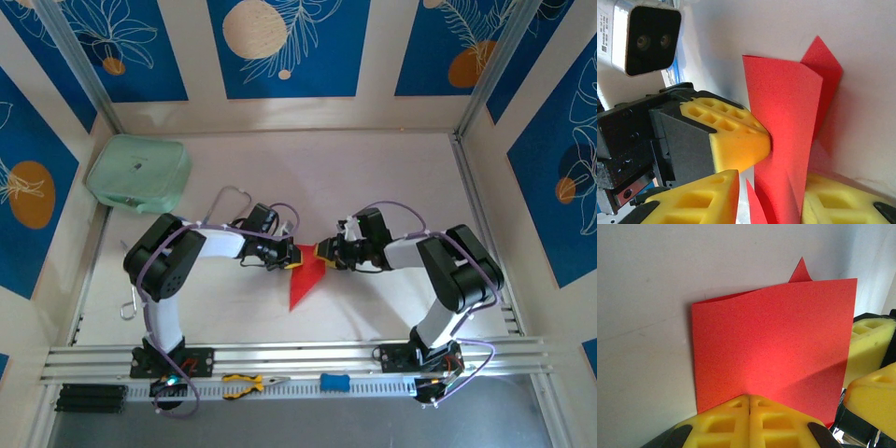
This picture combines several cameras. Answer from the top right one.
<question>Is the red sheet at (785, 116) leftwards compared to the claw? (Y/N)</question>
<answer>N.</answer>
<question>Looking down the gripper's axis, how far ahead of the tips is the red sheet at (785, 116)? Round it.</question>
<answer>1in.</answer>
